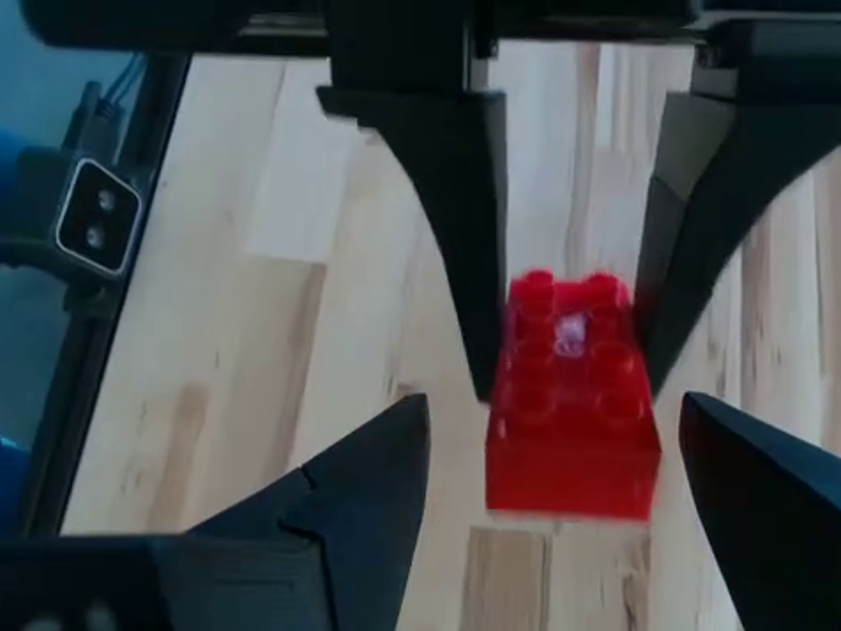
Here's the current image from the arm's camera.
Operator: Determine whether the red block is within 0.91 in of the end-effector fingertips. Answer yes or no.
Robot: Yes.
